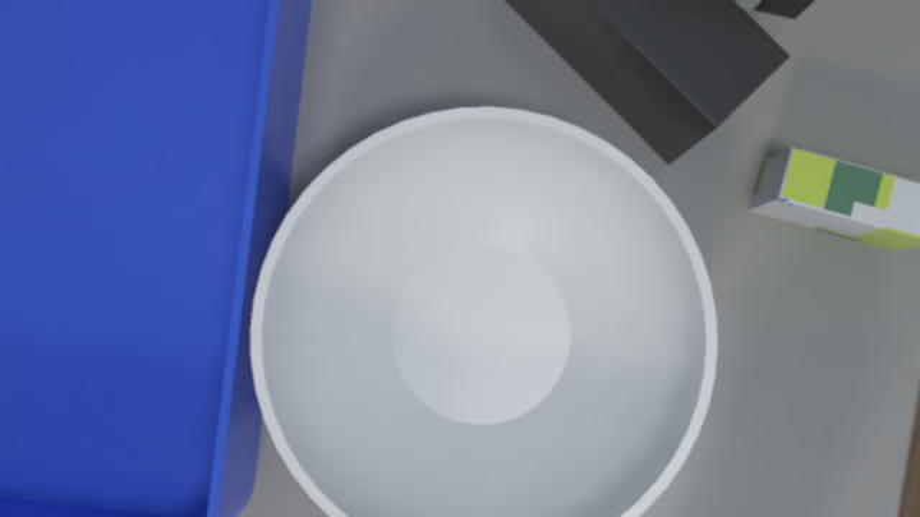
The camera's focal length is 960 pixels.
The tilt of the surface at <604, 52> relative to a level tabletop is 90°.
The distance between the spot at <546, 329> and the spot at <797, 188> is 0.11 metres.
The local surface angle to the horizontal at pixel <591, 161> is 81°.
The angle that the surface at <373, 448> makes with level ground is 44°.
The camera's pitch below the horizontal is 86°.
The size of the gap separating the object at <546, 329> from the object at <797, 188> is 0.04 metres.
